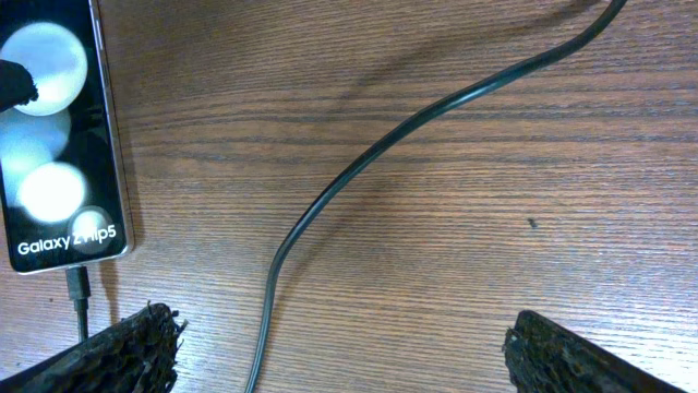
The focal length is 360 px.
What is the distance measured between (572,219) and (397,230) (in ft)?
0.24

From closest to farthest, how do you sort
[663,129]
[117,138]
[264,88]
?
[663,129]
[264,88]
[117,138]

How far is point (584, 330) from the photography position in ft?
0.48

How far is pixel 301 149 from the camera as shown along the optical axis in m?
0.18

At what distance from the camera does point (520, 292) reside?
15.3 centimetres

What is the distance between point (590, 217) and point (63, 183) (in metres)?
0.28

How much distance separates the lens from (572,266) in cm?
14.8

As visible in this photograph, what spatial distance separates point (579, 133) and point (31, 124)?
0.29m

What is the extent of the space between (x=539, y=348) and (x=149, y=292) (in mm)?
200

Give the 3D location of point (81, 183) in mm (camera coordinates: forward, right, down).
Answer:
(207, -156, -7)

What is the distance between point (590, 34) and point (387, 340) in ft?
0.53

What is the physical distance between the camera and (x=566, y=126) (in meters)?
0.15

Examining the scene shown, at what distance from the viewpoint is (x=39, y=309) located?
225mm

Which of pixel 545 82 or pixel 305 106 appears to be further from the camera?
pixel 305 106

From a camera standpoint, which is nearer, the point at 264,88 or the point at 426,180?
the point at 426,180

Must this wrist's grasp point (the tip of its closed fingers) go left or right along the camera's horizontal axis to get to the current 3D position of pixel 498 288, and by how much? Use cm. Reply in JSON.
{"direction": "right", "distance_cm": 6.7}

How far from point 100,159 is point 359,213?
158mm

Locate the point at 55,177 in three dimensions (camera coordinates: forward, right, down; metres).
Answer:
(0.209, -0.174, -0.011)

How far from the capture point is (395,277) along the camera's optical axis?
167mm

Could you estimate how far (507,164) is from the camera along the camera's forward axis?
15.5 cm

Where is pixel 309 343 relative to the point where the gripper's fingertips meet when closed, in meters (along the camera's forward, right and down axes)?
(0.083, -0.018, 0.040)

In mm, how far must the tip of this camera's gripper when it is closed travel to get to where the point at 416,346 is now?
84

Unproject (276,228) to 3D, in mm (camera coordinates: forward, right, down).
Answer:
(183, -36, 17)

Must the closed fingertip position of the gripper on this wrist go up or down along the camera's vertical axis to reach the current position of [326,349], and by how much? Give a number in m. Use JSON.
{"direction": "down", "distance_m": 0.042}

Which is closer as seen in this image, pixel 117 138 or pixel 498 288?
pixel 498 288

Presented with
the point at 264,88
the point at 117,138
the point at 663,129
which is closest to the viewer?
the point at 663,129

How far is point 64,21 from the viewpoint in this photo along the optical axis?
0.21 metres
